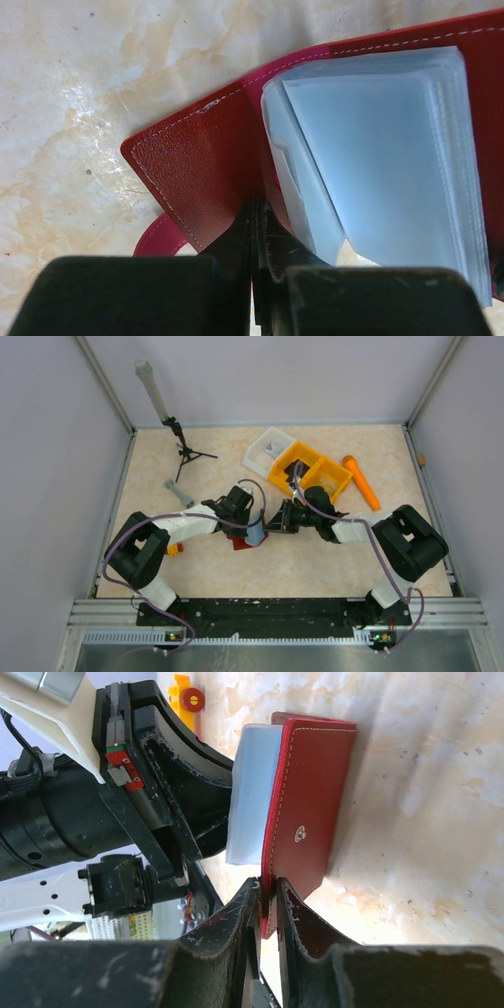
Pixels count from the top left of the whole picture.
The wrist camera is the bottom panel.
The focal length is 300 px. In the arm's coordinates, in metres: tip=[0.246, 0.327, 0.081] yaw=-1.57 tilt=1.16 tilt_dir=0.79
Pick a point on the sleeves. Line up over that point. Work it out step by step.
Sleeves: pixel (252, 798)
Where the gripper would land: (362, 866)
Error right in the image ≈ -0.007 m
Error up in the image ≈ 0.041 m
Image right, in the arm's axes = (cos(yaw), sin(yaw)) = (cos(-1.57), sin(-1.57)) = (0.001, -1.000)
Image up, in the arm's axes = (-sin(yaw), cos(yaw)) = (1.000, 0.001)
Move = error right × image right + error up × image up = -0.007 × (0.001, -1.000) + 0.041 × (1.000, 0.001) = (0.041, 0.007) m
New position = tip + move = (0.246, 0.327) + (0.041, 0.007) = (0.287, 0.334) m
Length of the move = √(0.041² + 0.007²) = 0.042 m
Already lined up (within 0.02 m)? 0.042 ≥ 0.02, so no
